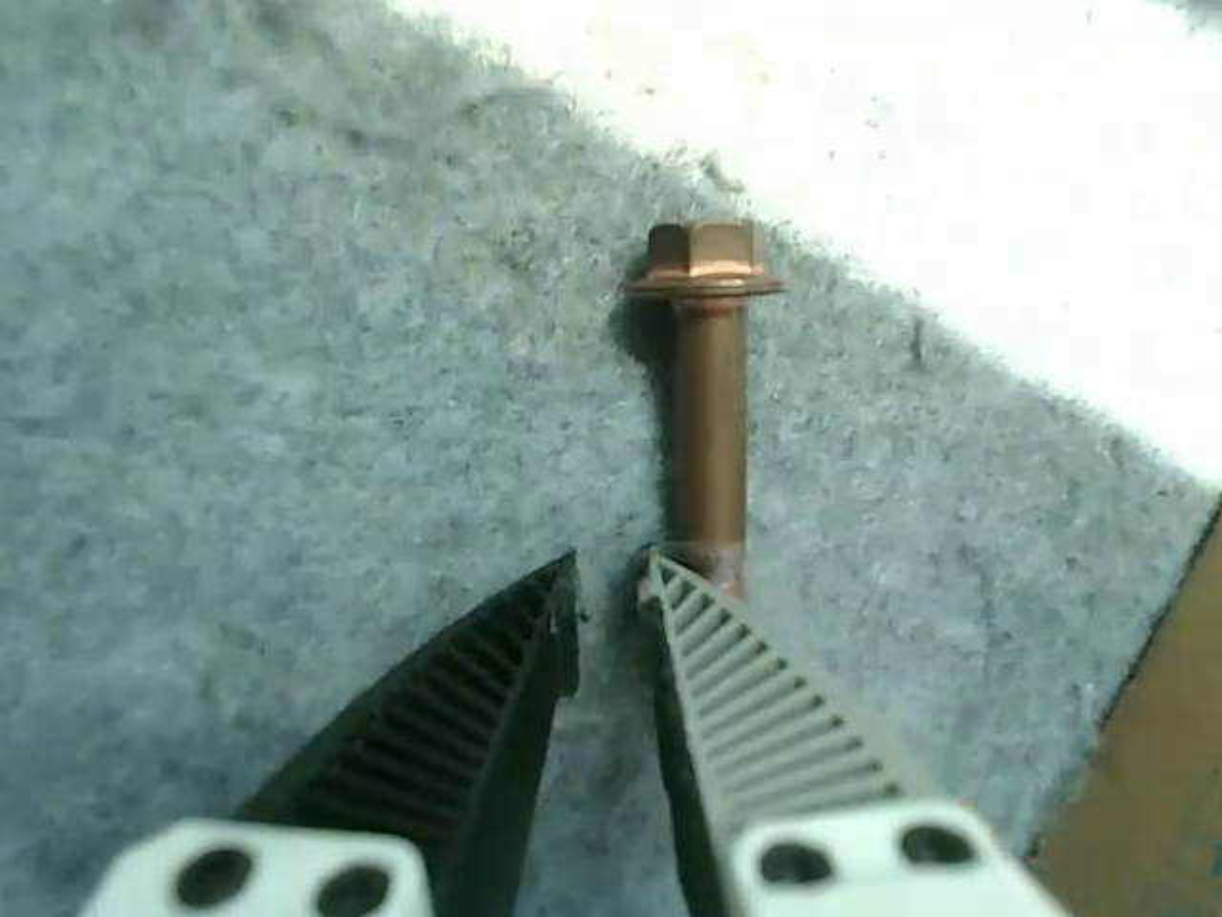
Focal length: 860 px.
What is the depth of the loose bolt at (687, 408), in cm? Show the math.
Real size ~ 4.3 cm
Edges: (672, 528), (713, 222)
Size in pixels = sqrt((713 - 672)**2 + (528 - 222)**2) = 309 px
Depth = focal length * real size / size in pixels = 860 * 4.3 / 309 = 12.0 cm
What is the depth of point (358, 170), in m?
0.11
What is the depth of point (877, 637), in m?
0.14
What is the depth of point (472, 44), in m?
0.11
